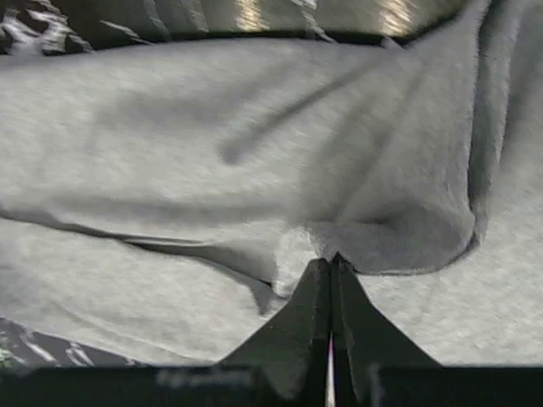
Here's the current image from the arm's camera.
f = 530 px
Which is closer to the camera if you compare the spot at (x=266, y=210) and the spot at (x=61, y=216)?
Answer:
Pretty sure it's the spot at (x=266, y=210).
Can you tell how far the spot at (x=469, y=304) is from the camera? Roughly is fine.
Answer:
The camera is 18 cm from the spot at (x=469, y=304).
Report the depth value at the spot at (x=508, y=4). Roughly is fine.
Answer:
12 cm from the camera.
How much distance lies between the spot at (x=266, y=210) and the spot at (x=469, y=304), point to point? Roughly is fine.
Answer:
It comes to 8 cm.
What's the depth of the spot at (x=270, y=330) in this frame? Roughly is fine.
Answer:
Maybe 10 cm.
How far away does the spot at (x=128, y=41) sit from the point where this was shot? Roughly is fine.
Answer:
21 cm, roughly.
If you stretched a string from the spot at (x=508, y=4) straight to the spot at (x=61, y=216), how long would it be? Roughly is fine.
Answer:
24 cm
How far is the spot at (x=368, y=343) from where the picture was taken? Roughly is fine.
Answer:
Looks like 9 cm.
